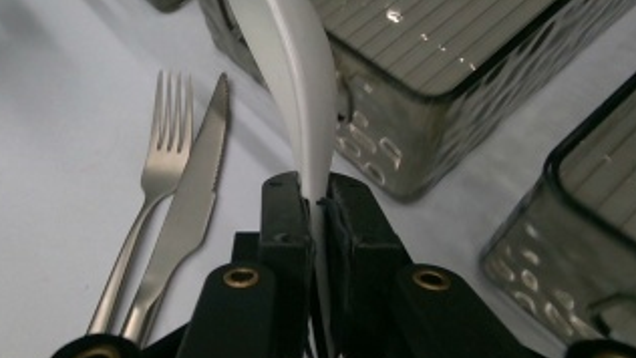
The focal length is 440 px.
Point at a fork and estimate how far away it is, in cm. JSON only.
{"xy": [168, 151], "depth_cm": 22.6}
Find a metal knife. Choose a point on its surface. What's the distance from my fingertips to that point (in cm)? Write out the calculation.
Where the fingertips would meet: pixel (301, 200), depth ≈ 11.2 cm
Metal knife: pixel (188, 214), depth ≈ 20.7 cm
Forward = object depth - fingertip depth = 20.7 - 11.2 = 9.5 cm
Right of the fingertips ≈ -4.6 cm
Down from the fingertips ≈ 1.2 cm
Total distance = √(forward² + right² + down²) = √(9.5² + (-4.6)² + 1.2²) = 10.6 cm
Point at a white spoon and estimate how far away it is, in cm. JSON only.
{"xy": [278, 19], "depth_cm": 9.6}
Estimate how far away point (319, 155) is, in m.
0.095
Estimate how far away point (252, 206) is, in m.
0.206
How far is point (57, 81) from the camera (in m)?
0.268
